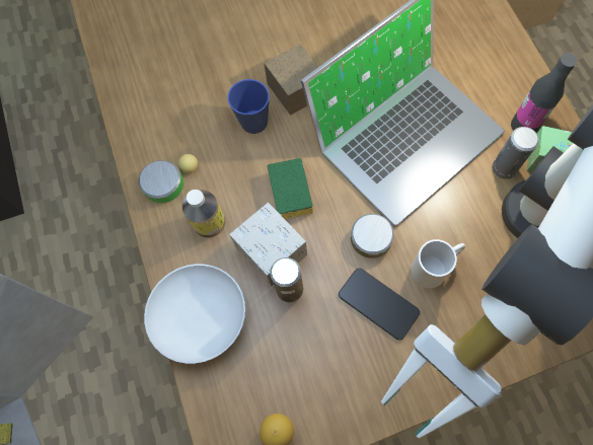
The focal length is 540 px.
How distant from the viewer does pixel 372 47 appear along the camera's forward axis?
40.68 inches

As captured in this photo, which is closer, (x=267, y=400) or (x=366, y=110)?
(x=267, y=400)

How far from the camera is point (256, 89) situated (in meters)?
1.134

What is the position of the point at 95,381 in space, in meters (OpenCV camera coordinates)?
(-0.618, 0.493, 1.716)

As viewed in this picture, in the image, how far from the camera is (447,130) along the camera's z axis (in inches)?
45.27

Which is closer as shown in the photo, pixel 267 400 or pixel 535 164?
pixel 267 400

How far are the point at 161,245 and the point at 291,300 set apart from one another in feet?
0.945

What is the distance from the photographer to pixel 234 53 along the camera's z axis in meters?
1.258

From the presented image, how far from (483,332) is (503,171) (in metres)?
0.523

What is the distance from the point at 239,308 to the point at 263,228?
0.158 metres

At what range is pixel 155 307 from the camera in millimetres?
1032

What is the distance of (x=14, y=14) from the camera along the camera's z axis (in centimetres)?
223.3

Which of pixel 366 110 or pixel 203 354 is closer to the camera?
pixel 203 354

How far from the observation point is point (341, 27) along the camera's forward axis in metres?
1.271

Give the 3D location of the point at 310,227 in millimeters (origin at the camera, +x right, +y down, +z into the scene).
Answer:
(30, 10, 1100)

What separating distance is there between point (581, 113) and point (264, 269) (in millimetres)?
1582

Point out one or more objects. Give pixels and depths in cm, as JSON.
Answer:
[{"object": "bottle", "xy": [544, 95], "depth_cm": 101.3}, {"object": "can", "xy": [160, 181], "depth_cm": 111.2}, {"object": "mug", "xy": [435, 263], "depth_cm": 105.6}, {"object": "cup", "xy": [248, 102], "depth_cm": 117.3}]

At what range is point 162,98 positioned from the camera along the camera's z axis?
122.3 centimetres
